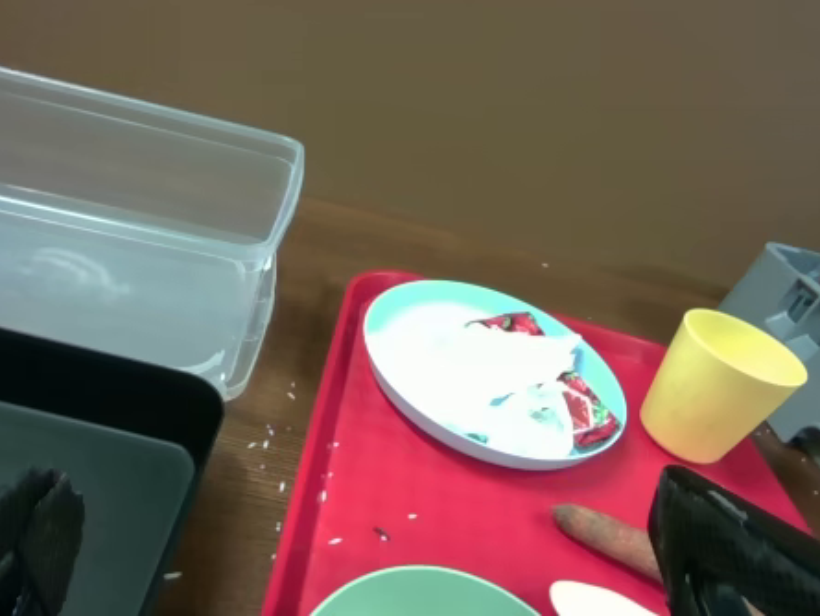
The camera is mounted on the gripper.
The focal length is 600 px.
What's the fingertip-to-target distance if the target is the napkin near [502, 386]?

Approximately 12.6 in.

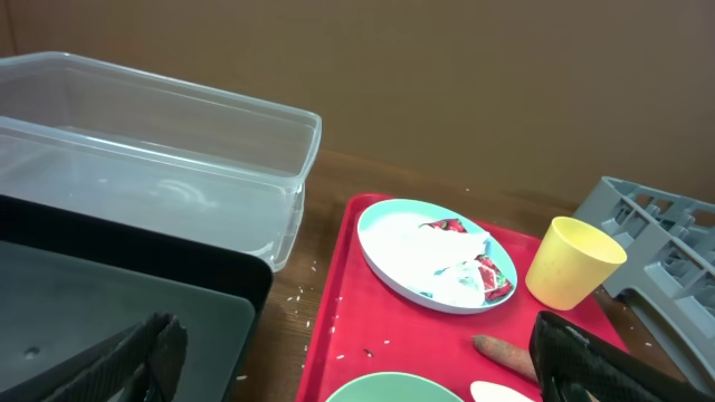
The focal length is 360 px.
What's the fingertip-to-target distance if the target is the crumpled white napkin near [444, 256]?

Approximately 12.9 in.

